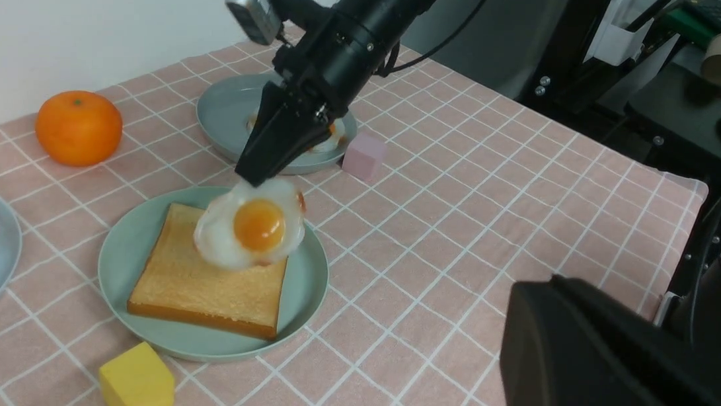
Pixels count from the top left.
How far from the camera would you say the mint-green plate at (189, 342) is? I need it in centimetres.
44.9 centimetres.
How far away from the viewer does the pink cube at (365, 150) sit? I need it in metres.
0.655 metres.
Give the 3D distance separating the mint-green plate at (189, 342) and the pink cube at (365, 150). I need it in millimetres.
296 millimetres.
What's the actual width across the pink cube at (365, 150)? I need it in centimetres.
4.1 centimetres.
